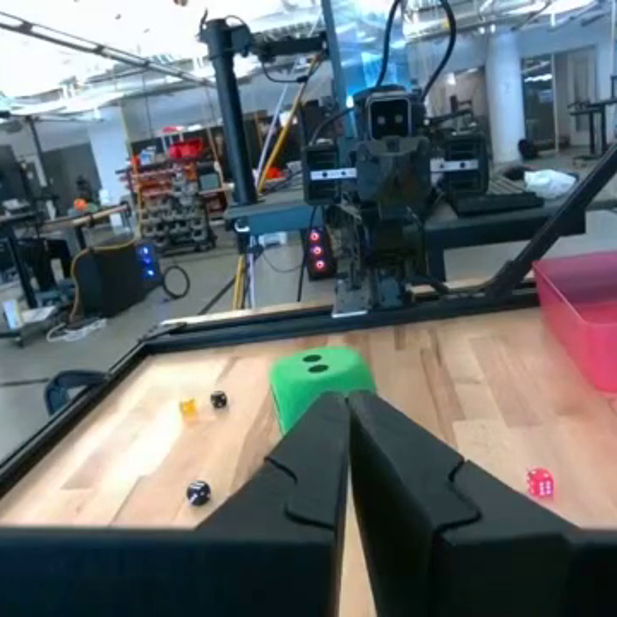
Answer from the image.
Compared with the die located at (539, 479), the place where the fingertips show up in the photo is higher.
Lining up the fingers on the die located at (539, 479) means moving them 15.4 centimeters right and 17.9 centimeters down.
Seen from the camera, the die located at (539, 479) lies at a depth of 37.7 centimeters.
